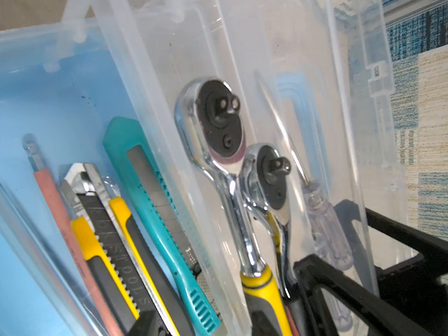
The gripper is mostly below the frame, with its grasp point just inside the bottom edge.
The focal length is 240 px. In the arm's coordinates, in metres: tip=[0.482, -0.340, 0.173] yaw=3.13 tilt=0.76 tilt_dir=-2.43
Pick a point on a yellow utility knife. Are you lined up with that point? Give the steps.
Yellow utility knife: pixel (129, 264)
Going straight down, the gripper lands at: (146, 285)
Offset right in the image ≈ -0.010 m
Offset up in the image ≈ 0.013 m
Image right, in the arm's axes = (cos(yaw), sin(yaw)) = (cos(3.13), sin(3.13)) = (-1.000, 0.012)
Image up, in the arm's axes = (-sin(yaw), cos(yaw)) = (-0.012, -1.000)
Move = offset right × image right + offset up × image up = -0.010 × (-1.000, 0.012) + 0.013 × (-0.012, -1.000) = (0.010, -0.013) m
New position = tip + move = (0.482, -0.340) + (0.010, -0.013) = (0.492, -0.353) m
Distance to move = √(0.010² + (-0.013)²) = 0.016 m
Lined up (within 0.02 m)? 0.016 < 0.02, so yes
